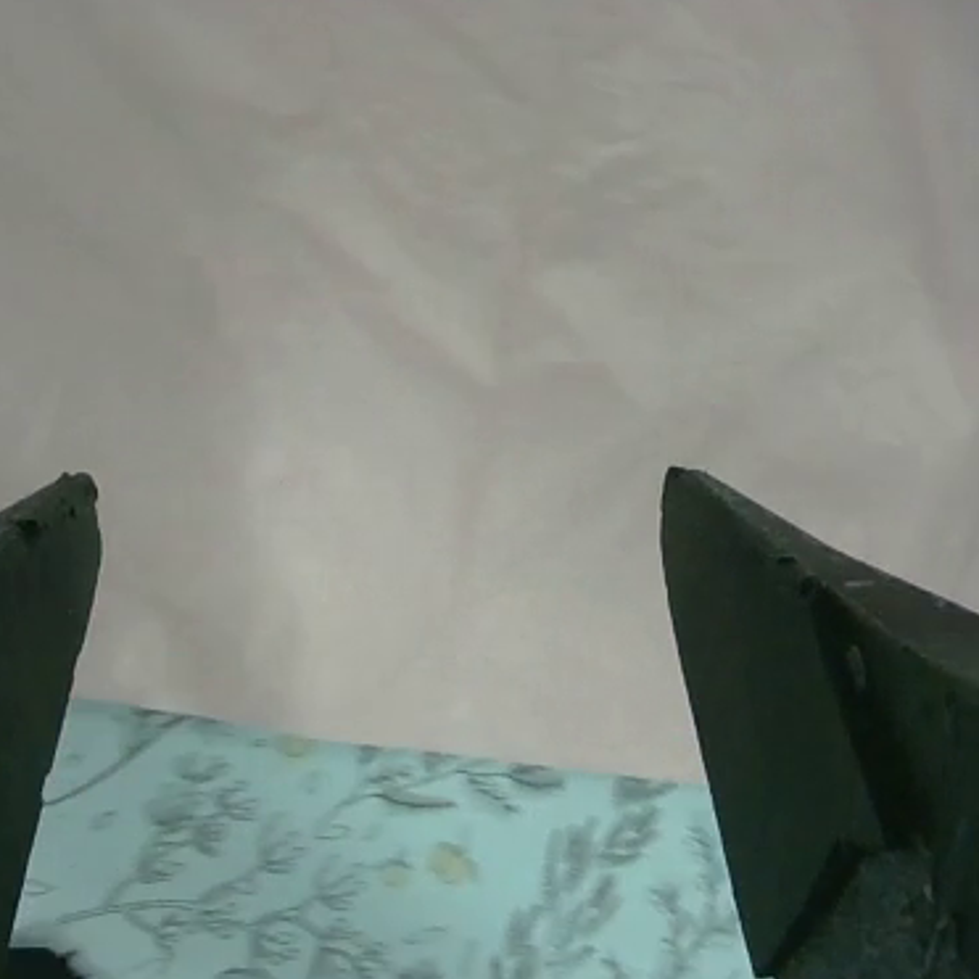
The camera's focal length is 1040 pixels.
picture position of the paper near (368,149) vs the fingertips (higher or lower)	Higher.
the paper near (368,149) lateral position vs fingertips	4 mm left.
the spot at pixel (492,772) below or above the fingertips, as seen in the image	Below.
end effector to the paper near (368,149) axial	184 mm.
